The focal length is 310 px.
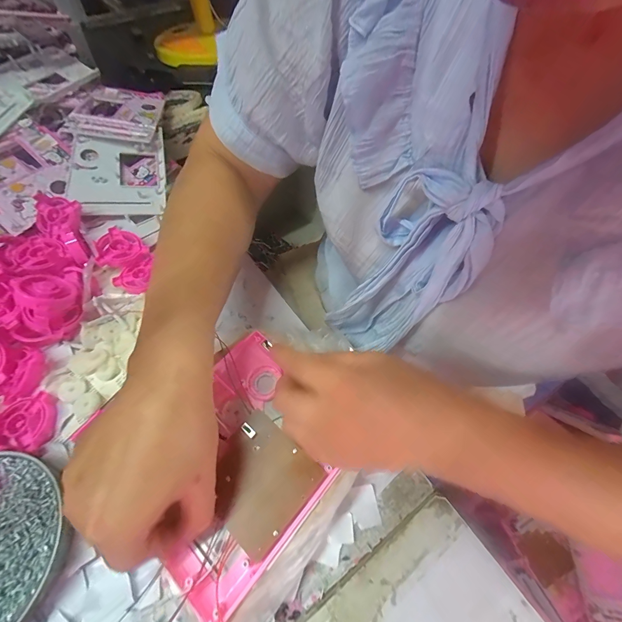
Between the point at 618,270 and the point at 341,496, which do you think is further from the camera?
the point at 341,496

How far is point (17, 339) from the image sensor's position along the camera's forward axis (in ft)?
1.007

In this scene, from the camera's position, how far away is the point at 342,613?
0.704 ft

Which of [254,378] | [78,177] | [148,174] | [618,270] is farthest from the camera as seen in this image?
[148,174]

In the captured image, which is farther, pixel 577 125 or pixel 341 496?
pixel 341 496

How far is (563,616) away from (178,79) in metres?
1.210

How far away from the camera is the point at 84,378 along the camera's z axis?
12.05 inches

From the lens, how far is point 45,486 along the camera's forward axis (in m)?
0.257

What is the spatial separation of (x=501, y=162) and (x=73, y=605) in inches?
16.23

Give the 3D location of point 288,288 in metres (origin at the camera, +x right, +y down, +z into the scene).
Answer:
(-0.031, -0.030, 0.418)

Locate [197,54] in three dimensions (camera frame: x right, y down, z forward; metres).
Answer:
(-0.245, -0.556, 0.669)

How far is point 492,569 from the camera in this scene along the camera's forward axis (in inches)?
8.93

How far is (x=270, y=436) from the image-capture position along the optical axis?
0.813 ft

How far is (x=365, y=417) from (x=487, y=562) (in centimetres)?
16.0

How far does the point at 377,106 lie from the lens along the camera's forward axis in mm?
200

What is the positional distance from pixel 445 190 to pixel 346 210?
0.089 m

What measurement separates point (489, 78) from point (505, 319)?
0.132 meters

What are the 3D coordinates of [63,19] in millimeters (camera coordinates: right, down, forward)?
(-365, -430, 455)

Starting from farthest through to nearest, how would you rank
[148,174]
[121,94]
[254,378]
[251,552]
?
[121,94], [148,174], [254,378], [251,552]

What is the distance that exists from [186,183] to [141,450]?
0.689 ft

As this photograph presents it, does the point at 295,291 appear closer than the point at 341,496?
No

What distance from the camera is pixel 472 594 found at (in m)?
0.222

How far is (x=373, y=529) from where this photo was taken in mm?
249
